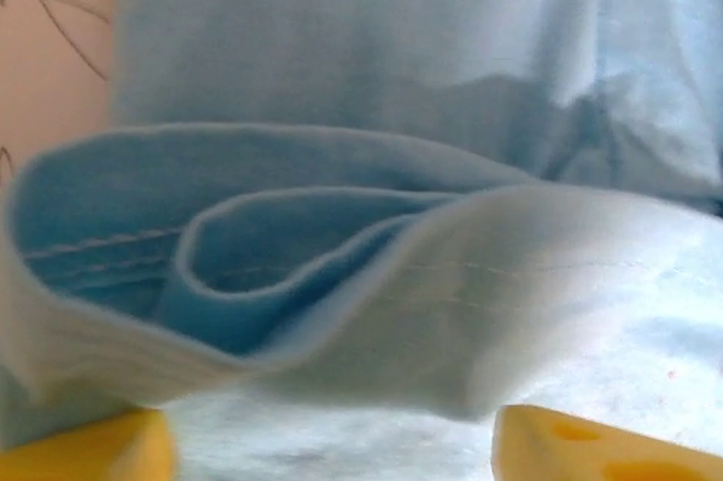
If I wanted my jaws lined up with the blue cloth seen at (489, 92), how far would I slide sideways in m? Use signs: + is right.
+0.026
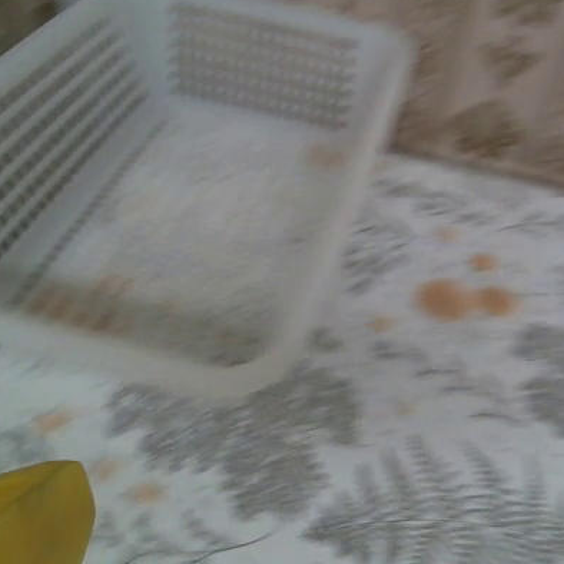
If I wanted my jaws lined up with the basket seen at (128, 205), how far would I slide sideways in m? Use signs: + is right.
-0.185
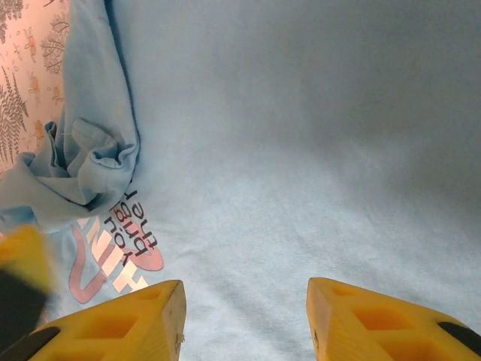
If I wanted my jaws lined up with the blue cloth seen at (79, 177), how far would I slide sideways in m? Count right as positive.
-0.117
